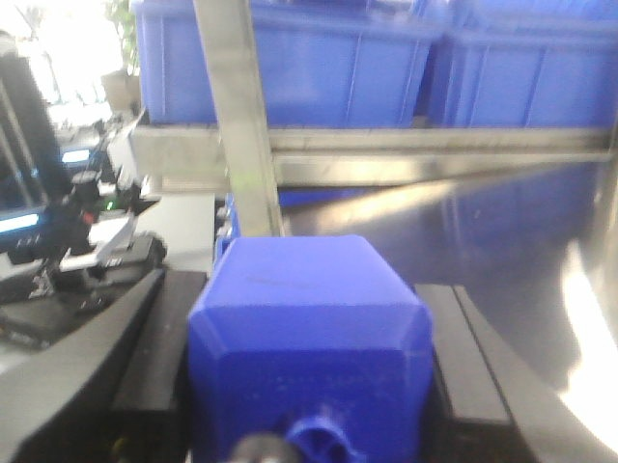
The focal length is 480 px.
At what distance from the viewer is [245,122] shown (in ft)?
2.035

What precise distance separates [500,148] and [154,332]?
30.08 inches

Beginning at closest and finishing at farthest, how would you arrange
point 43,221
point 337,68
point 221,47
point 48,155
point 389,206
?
point 221,47 < point 389,206 < point 337,68 < point 43,221 < point 48,155

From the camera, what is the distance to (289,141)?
701 millimetres

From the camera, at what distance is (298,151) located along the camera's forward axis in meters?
0.702

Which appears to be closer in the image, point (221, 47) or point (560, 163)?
point (221, 47)

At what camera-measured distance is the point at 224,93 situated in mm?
602

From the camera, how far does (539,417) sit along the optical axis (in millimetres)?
70

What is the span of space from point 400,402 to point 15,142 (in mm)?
1440

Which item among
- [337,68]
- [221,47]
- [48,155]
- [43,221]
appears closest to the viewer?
[221,47]

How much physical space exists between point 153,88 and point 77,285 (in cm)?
113.4

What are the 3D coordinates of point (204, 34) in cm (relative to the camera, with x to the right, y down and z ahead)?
(-11.0, -20.8, 56.7)

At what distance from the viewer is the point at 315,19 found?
690mm

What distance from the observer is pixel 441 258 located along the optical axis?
54.4 cm

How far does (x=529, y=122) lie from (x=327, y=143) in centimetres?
34.0

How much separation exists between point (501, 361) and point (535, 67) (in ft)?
2.532

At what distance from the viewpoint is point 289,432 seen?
7.6 cm

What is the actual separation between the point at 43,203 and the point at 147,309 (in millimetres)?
1272

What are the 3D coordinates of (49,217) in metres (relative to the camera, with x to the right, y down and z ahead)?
(-0.618, 0.019, 1.204)

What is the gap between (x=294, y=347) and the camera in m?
0.076

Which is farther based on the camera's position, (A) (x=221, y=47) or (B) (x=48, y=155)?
(B) (x=48, y=155)

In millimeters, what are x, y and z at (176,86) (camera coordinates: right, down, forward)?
(-171, -175, 677)

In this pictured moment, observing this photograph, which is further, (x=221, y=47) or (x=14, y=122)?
(x=14, y=122)
